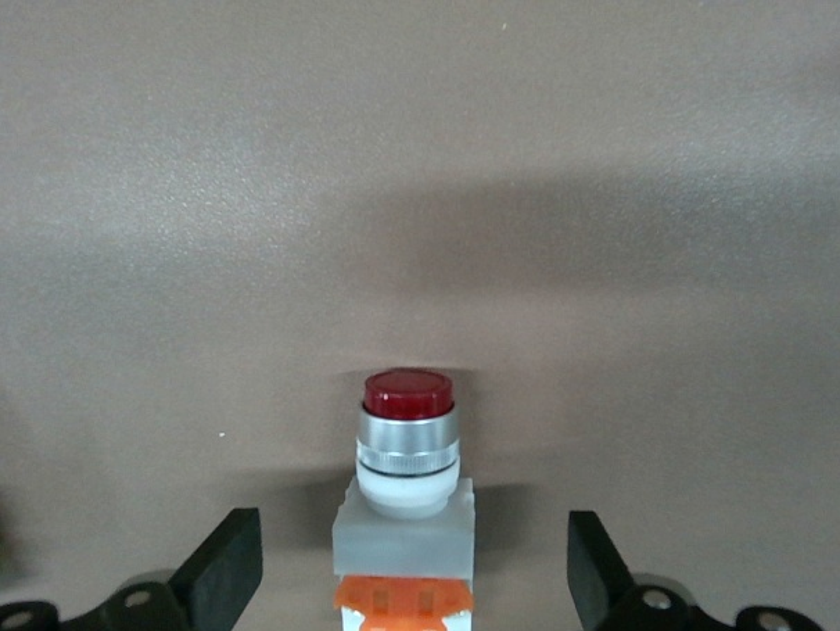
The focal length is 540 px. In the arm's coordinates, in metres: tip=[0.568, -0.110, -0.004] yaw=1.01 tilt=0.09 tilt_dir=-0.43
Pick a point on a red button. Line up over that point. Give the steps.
Red button: pixel (405, 394)
Where the gripper would land: (414, 541)
Offset right in the image ≈ 0.001 m
Offset up in the image ≈ 0.053 m
Image right, in the arm's axes = (cos(yaw), sin(yaw)) = (cos(1.01), sin(1.01)) = (0.532, 0.847)
Image up, in the arm's axes = (-sin(yaw), cos(yaw)) = (-0.847, 0.532)
Move = offset right · image right + offset up · image up = 0.001 · (0.532, 0.847) + 0.053 · (-0.847, 0.532) = (-0.044, 0.029) m
Goal = tip + move = (0.568, -0.110) + (-0.044, 0.029) = (0.524, -0.081) m
Distance to move = √((-0.044)² + 0.029²) = 0.053 m
Lined up to begin with (within 0.02 m)? 0.053 ≥ 0.02, so no
